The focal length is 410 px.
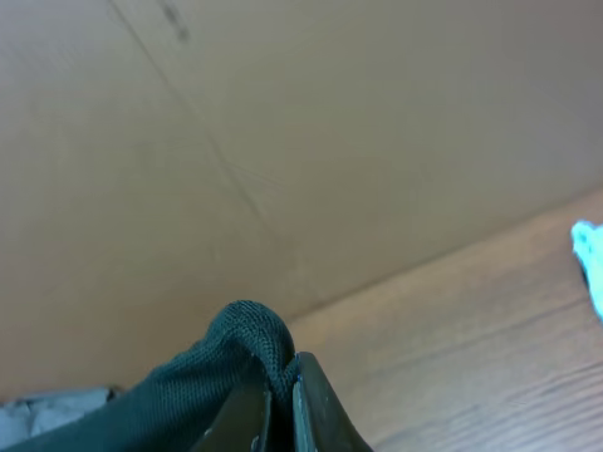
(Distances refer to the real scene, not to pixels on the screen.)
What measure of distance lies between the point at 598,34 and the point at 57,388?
1.077 meters

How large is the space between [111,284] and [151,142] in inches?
10.67

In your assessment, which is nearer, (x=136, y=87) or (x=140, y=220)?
(x=136, y=87)

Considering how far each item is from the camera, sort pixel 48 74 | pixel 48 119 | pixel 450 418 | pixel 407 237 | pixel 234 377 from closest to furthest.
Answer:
pixel 234 377 → pixel 48 74 → pixel 48 119 → pixel 450 418 → pixel 407 237

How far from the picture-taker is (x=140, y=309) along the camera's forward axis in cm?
69.7

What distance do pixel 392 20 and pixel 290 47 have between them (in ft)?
0.400

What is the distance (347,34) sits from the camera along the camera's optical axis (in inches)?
18.88

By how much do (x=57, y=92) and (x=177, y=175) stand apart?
0.173m

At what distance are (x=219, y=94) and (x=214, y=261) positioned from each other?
0.900 feet

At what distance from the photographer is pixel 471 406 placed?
523 mm

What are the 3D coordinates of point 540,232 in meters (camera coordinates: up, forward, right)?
(-0.011, 0.655, 0.375)

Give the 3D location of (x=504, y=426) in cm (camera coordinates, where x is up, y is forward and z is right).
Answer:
(-23.7, 49.1, 24.0)

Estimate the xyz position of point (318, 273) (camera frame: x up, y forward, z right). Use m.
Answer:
(-0.081, 0.707, 0.028)

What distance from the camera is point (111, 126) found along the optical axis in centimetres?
49.8

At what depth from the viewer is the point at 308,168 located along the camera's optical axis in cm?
58.2

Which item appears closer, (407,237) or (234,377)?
(234,377)

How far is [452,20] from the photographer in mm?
488

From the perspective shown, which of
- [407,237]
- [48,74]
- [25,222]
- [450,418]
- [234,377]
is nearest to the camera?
[234,377]

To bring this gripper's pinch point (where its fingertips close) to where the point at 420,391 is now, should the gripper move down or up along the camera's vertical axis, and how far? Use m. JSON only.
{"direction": "down", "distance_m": 0.192}

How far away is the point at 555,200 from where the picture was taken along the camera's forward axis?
2.217 ft

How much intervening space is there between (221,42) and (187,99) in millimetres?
81

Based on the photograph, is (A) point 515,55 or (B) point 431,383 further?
(B) point 431,383

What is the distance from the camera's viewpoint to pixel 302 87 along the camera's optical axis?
1.672ft

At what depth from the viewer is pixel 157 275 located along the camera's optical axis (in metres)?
0.658

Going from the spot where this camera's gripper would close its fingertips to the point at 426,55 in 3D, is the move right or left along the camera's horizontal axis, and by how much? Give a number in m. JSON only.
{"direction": "right", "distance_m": 0.159}

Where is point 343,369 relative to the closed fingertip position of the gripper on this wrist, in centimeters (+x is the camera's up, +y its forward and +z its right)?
(-19.2, 55.2, 7.1)

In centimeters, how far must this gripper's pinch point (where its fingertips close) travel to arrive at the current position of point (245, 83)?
45.7
